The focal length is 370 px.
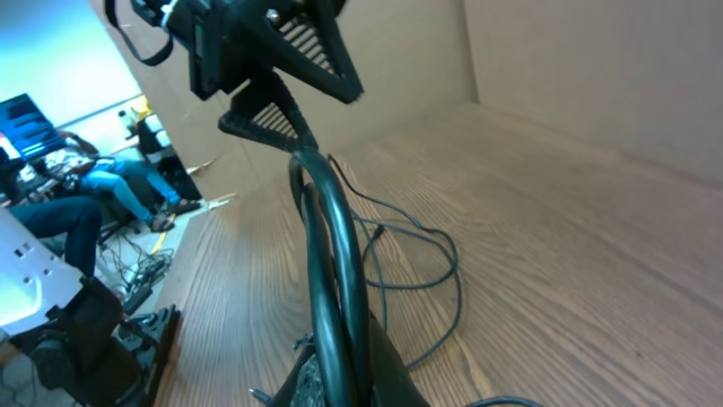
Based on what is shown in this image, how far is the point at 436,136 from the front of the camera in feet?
2.824

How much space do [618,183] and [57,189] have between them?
2.830 meters

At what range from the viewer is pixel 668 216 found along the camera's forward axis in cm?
43.1

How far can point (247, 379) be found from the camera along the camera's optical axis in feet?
1.409

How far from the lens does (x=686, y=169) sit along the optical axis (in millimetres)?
482

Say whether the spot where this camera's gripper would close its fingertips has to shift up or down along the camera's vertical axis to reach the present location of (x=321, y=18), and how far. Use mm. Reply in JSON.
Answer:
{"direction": "up", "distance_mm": 139}

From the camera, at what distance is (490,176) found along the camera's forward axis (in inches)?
24.90

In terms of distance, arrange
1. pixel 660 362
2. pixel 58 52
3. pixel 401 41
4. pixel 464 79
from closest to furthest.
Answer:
1. pixel 660 362
2. pixel 401 41
3. pixel 464 79
4. pixel 58 52

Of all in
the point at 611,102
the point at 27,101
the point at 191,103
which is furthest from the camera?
the point at 27,101

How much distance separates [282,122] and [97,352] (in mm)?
333

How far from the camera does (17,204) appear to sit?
1814 mm

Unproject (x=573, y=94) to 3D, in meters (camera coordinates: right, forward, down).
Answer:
(0.372, 0.631, -0.186)

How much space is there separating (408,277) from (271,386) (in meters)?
0.211

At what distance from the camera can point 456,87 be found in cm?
98.8

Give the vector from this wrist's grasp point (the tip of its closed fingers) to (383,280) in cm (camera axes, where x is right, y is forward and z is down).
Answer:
(3.4, 40.4, 7.3)

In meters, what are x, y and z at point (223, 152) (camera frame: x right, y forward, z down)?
(-0.337, 0.910, -0.123)

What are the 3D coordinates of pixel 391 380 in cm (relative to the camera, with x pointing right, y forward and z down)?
(0.6, 6.2, 3.0)

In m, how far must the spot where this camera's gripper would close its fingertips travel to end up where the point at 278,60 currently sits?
0.155

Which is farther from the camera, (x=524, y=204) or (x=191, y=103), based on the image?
(x=191, y=103)

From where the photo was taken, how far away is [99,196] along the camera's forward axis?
3.064 metres

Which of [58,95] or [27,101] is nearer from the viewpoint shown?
[27,101]

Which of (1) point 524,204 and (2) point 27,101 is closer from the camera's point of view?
(1) point 524,204

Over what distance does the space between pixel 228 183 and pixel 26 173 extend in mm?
1929

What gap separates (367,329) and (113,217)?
3.856 metres

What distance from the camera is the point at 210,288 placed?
0.624 meters

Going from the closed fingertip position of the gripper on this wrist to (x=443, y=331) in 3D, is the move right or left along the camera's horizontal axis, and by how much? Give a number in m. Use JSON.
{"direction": "right", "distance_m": 0.092}

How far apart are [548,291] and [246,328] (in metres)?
0.387
